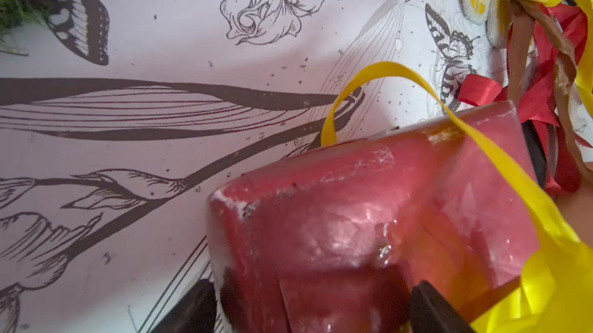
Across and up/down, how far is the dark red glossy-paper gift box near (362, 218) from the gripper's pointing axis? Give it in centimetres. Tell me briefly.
The gripper should go 1.5 cm right and 2.7 cm up.
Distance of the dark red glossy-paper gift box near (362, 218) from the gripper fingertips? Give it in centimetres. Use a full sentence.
The distance separating the dark red glossy-paper gift box from the fingertips is 3.1 cm.
